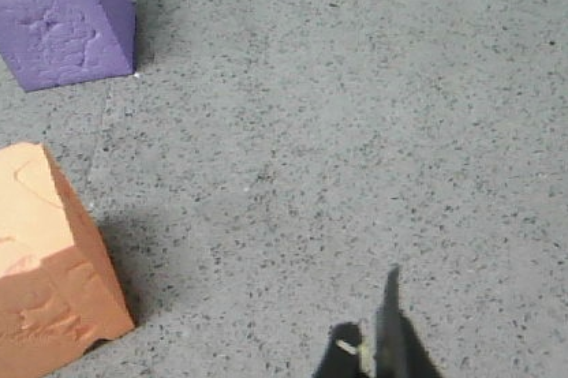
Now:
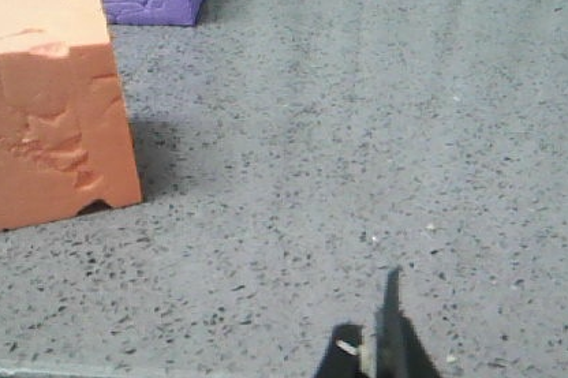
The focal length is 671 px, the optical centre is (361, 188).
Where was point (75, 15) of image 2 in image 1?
[35, 206]
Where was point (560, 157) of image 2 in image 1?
[494, 197]
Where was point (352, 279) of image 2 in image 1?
out of view
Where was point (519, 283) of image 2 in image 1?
[465, 361]
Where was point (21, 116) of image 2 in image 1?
[15, 314]
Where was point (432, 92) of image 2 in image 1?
[373, 127]
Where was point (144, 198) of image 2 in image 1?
[136, 323]
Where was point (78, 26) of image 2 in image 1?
[42, 225]
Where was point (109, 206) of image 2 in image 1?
[108, 340]
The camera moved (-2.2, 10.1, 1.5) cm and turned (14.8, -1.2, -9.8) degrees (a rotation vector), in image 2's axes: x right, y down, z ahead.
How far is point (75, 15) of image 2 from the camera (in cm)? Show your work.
Match in image 1: (35, 206)
Lens distortion: small
Corrected for the turn = (35, 206) rotated by (-14.8, 1.2, 9.8) degrees = (29, 326)
Parallax in y = 326 - 15 = 311 px
Pixels from centre = 326 - 188 = 138 px
Depth = (focal length * move down - pixels from centre * move ahead) / parallax = (671 * 10.1 - 138 * 1.5) / 311 = (6777.1 - 207) / 311 = 6570.1 / 311 = 21.1 cm
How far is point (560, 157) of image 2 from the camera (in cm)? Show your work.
Match in image 1: (494, 197)
Lens distortion: small
Corrected for the turn = (494, 197) rotated by (-14.8, 1.2, 9.8) degrees = (496, 400)
Parallax in y = 400 - 157 = 243 px
Pixels from centre = 400 - 188 = 212 px
Depth = (focal length * move down - pixels from centre * move ahead) / parallax = (671 * 10.1 - 212 * 1.5) / 243 = (6777.1 - 318) / 243 = 6459.1 / 243 = 26.6 cm
